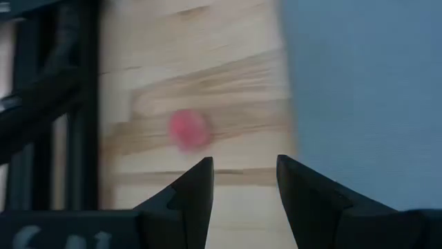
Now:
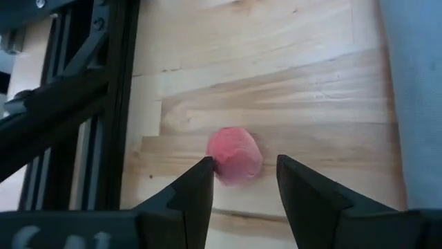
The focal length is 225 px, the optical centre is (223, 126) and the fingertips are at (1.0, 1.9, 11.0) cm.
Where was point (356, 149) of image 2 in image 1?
[270, 118]
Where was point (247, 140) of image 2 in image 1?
[196, 118]
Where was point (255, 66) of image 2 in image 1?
[200, 62]
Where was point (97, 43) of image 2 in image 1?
[68, 47]
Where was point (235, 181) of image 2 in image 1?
[189, 149]
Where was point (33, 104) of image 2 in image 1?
[27, 98]
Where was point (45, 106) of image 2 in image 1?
[33, 102]
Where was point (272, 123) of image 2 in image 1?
[215, 105]
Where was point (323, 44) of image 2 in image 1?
[250, 44]
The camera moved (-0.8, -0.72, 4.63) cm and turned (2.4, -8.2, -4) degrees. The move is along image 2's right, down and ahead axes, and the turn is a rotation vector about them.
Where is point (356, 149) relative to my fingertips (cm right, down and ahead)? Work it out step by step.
Same point in image 1: (270, 118)
Lens distortion: small
Corrected for the turn = (270, 118) rotated by (-2.4, 8.2, 4) degrees = (305, 132)
Shift in x = 305 - 356 = -51 px
Pixels from centre = 305 - 223 = 82 px
Depth = (focal length * move right - pixels from centre * move ahead) / shift = (225 * (-0.8) - 82 * 4.63) / (-51) = (-180 - 379.66) / (-51) = -559.66 / (-51) = 11.0 cm
Right of the camera = (x - centre x) * depth / focal length = (356 - 223) * 11.0 / 225 = 6.5 cm
Down from the camera = (y - centre y) * depth / focal length = (149 - 126) * 11.0 / 225 = 1.1 cm
From the fingertips = (right, down, depth) - fingertips = (6.5, 1.1, 11.0) - (1.0, 1.9, 11.0) = (5.5, -0.8, 0.0) cm
Is that point where the fingertips would close? no
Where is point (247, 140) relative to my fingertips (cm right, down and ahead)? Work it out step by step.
Same point in image 1: (196, 118)
Lens distortion: small
Corrected for the turn = (196, 118) rotated by (-2.4, 8.2, 4) degrees = (229, 127)
Shift in x = 229 - 247 = -18 px
Pixels from centre = 229 - 223 = 6 px
Depth = (focal length * move right - pixels from centre * move ahead) / shift = (225 * (-0.8) - 6 * 4.63) / (-18) = (-180 - 27.78) / (-18) = -207.78 / (-18) = 11.5 cm
Right of the camera = (x - centre x) * depth / focal length = (247 - 223) * 11.5 / 225 = 1.2 cm
Down from the camera = (y - centre y) * depth / focal length = (140 - 126) * 11.5 / 225 = 0.7 cm
From the fingertips = (right, down, depth) - fingertips = (1.2, 0.7, 11.5) - (1.0, 1.9, 11.0) = (0.2, -1.2, 0.5) cm
Is that point where the fingertips would close? maybe
